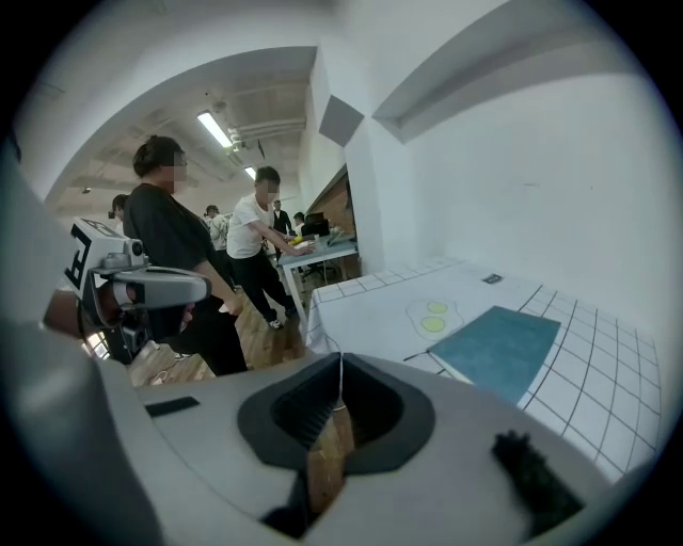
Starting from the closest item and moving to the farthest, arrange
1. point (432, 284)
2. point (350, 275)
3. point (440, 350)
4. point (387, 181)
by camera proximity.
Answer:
point (440, 350) < point (432, 284) < point (387, 181) < point (350, 275)

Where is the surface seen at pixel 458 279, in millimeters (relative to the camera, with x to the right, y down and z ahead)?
(350, 18, 433)

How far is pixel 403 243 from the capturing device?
85.0 centimetres

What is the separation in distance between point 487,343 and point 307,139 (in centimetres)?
330.9

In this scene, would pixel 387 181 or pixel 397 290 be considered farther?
pixel 387 181

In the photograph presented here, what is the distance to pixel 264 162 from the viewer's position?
3458 mm

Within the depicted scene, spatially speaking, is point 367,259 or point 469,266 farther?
point 367,259

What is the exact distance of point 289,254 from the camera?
1.22 m

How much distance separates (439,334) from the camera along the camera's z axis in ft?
0.86

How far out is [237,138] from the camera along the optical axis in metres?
1.97

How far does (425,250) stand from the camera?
0.79 metres

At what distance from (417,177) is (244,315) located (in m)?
2.41

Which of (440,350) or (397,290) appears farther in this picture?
(397,290)

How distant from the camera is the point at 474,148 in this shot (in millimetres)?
375

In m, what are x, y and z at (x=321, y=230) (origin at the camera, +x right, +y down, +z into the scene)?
(-0.328, -0.643, 2.330)

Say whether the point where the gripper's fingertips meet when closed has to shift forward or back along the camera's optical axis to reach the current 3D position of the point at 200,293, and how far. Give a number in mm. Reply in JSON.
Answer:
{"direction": "forward", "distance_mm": 27}

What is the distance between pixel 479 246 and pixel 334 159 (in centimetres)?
147.4

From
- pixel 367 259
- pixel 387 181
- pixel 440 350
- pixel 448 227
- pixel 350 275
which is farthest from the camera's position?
pixel 350 275

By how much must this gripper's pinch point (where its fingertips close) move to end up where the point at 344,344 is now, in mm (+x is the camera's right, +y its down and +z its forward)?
(7, 79, 179)

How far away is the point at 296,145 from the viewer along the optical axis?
10.590 ft

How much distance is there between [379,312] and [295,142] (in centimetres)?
435.3

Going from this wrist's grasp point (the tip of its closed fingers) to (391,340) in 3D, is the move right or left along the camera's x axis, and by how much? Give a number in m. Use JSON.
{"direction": "right", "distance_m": 0.093}

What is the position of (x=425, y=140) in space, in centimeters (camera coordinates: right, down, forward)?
(36.2, -59.8, 55.0)

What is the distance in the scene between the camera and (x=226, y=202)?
4.20m

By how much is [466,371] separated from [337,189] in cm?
211.3

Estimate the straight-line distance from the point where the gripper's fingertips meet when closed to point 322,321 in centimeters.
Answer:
27.0

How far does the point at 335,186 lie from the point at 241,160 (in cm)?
280.4
